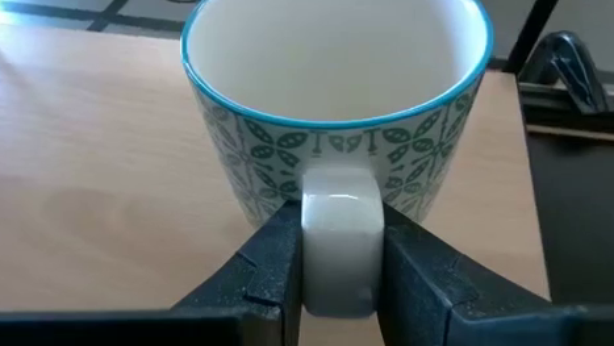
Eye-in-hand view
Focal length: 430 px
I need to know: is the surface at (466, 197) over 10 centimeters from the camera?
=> yep
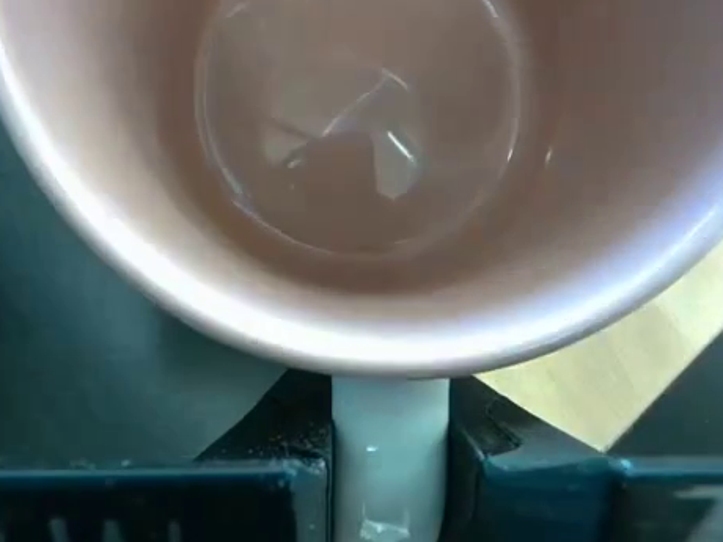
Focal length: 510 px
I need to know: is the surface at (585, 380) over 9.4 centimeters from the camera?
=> yep
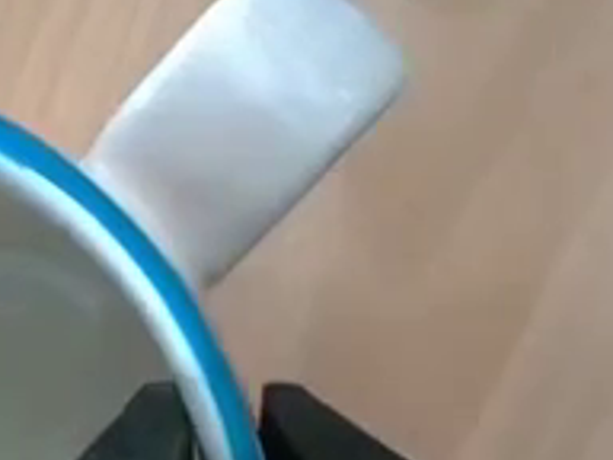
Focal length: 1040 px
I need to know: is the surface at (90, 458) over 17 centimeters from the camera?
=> nope
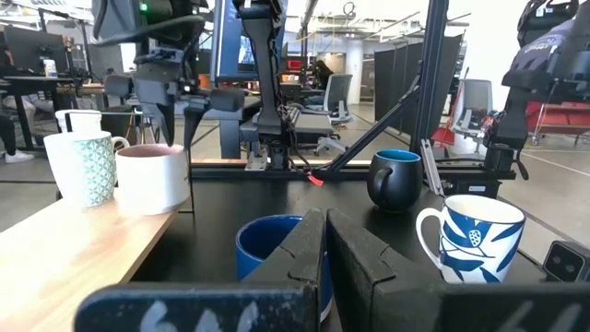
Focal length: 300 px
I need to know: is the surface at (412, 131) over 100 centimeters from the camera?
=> nope
